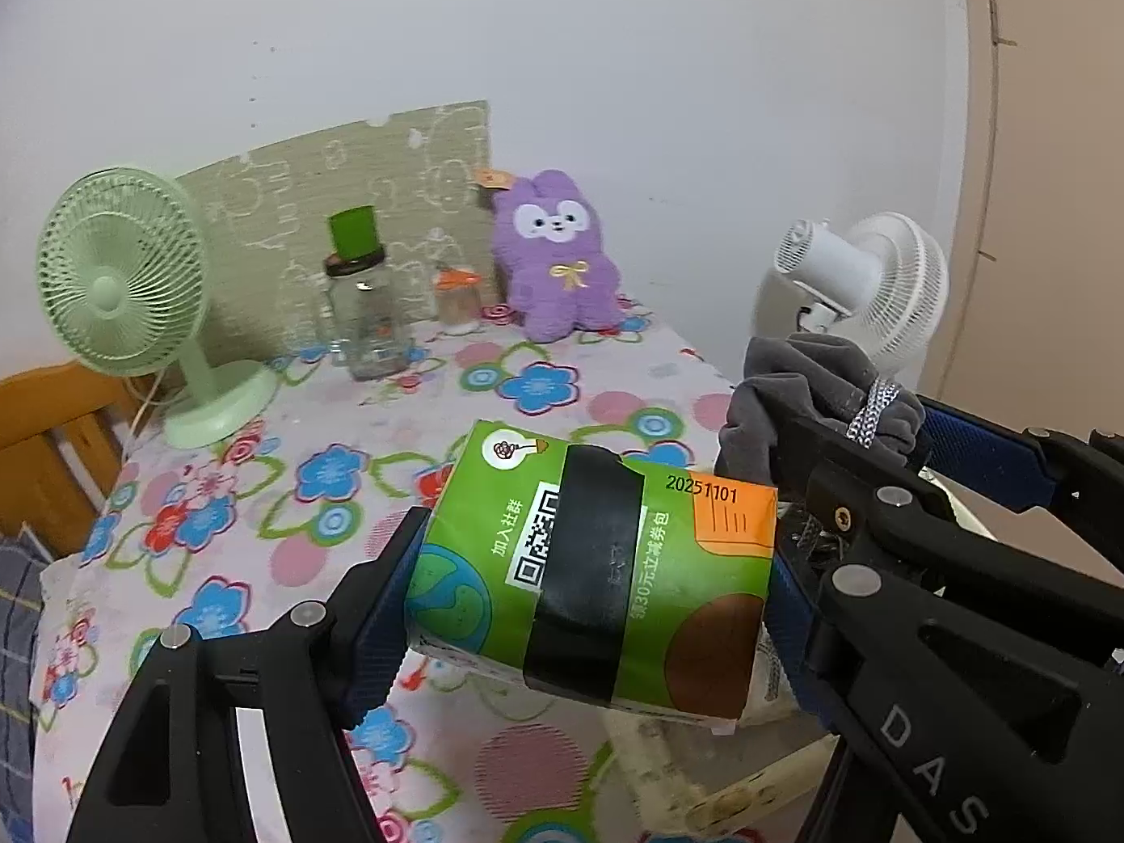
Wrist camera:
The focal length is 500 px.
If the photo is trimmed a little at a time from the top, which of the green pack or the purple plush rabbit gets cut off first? The purple plush rabbit
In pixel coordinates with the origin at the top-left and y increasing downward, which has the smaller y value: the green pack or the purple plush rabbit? The purple plush rabbit
